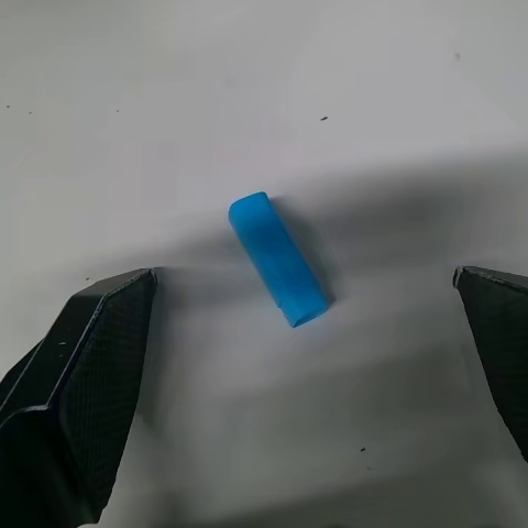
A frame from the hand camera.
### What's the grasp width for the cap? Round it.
1cm.

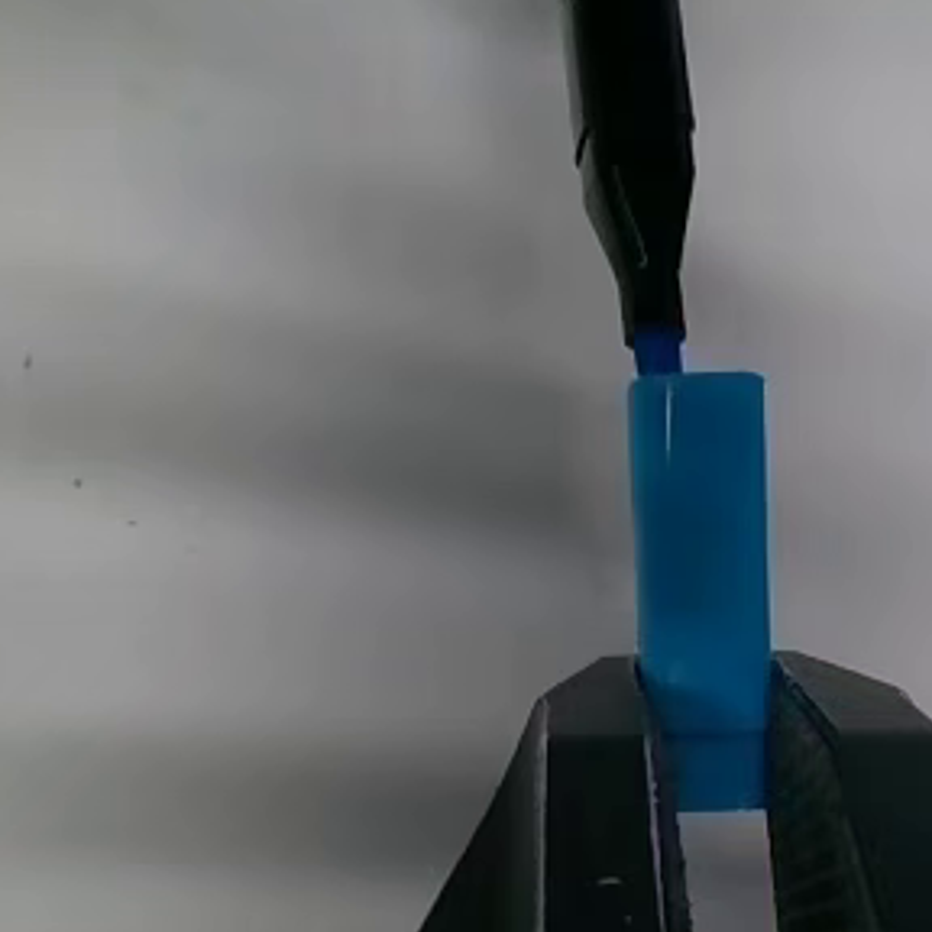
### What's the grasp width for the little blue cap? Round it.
1cm.

